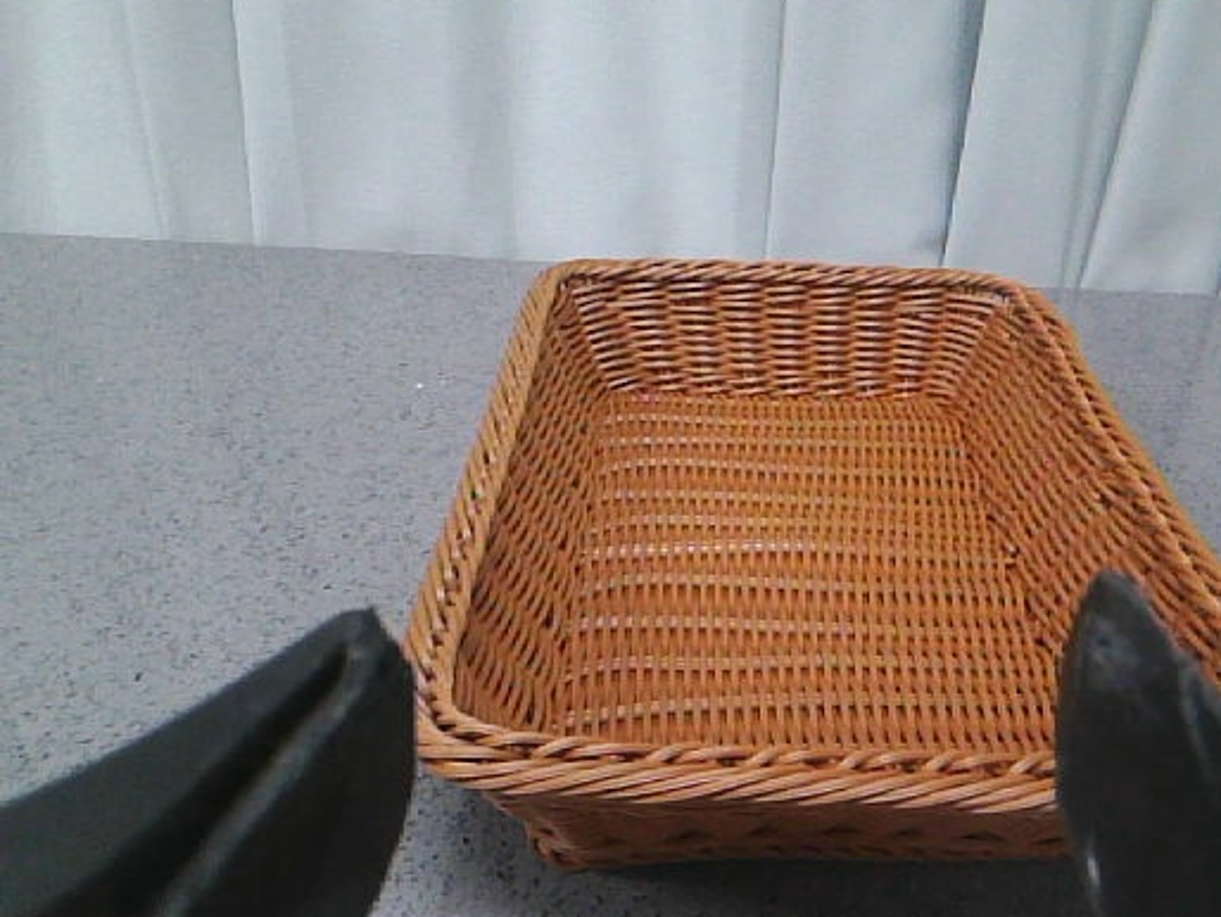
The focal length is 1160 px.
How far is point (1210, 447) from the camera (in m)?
0.581
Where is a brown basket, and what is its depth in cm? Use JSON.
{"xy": [789, 514], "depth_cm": 48.1}
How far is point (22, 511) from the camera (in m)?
0.461
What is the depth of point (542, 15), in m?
0.670
